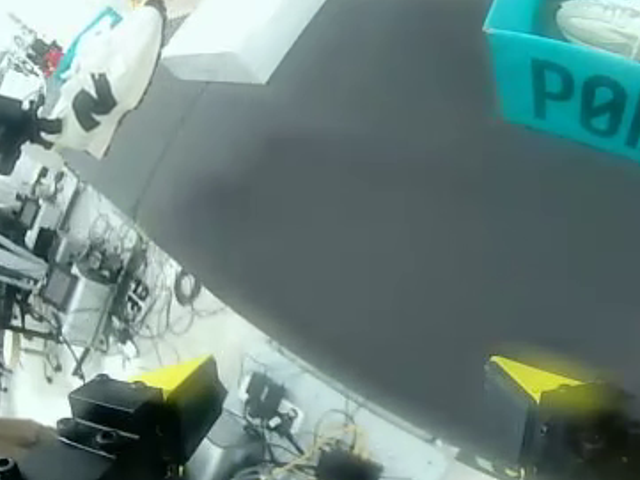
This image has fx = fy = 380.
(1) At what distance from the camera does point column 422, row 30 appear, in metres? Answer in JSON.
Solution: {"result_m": 0.546}
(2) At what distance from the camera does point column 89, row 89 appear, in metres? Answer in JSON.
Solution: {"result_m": 0.415}
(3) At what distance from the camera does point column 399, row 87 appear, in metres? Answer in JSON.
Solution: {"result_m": 0.529}
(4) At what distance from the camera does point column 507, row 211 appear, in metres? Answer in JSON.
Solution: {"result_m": 0.395}
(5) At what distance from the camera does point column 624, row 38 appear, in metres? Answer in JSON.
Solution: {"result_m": 0.302}
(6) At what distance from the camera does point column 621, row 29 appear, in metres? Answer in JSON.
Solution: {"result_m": 0.299}
